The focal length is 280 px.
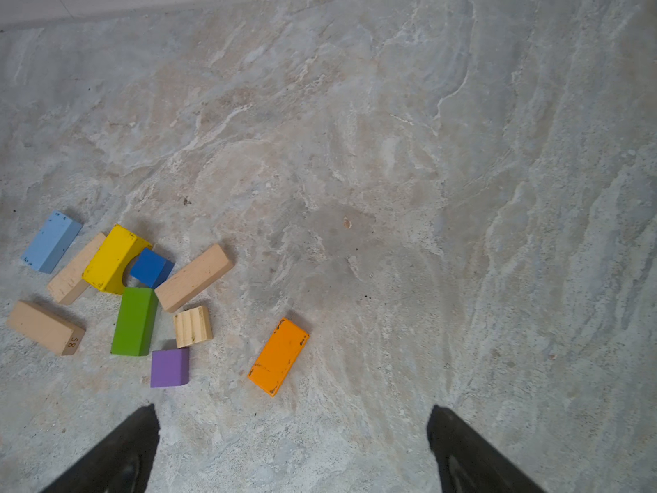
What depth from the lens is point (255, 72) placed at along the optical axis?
1.129ft

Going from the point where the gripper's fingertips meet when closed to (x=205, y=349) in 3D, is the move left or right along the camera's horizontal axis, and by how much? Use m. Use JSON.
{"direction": "left", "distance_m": 0.103}

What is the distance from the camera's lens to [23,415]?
0.720 feet

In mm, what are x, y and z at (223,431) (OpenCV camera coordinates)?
(-93, 153, 224)

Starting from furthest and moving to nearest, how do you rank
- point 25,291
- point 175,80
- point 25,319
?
point 175,80, point 25,291, point 25,319

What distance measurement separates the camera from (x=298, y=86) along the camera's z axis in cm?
33.8

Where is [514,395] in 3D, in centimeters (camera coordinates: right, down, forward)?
(15.2, 11.6, 24.4)

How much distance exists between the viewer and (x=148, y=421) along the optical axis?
0.077m

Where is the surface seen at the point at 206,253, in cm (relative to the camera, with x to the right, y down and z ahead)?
(-12.1, 0.7, 25.8)

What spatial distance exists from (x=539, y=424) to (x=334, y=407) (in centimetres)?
16.4

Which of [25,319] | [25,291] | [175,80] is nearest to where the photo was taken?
[25,319]

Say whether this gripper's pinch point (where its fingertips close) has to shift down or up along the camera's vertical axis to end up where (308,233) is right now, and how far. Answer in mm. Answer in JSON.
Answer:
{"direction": "up", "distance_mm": 68}

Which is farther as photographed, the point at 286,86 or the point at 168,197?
the point at 286,86

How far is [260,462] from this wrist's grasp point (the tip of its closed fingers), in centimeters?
17.9

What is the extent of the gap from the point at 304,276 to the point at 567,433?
0.242 meters

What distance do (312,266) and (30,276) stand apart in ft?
1.024

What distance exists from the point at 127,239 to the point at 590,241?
43.2 cm

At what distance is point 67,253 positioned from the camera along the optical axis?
270 millimetres

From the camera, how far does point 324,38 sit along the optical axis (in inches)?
14.16

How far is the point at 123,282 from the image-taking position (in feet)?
0.854

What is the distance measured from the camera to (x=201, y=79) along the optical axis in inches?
13.42

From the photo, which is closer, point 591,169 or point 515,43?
point 591,169

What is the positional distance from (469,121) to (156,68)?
15.02 inches

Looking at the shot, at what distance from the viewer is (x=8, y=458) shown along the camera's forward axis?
0.208 metres

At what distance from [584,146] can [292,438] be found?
0.381 m

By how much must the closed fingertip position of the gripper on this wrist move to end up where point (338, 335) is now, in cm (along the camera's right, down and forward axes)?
(2.1, 2.1, 16.3)
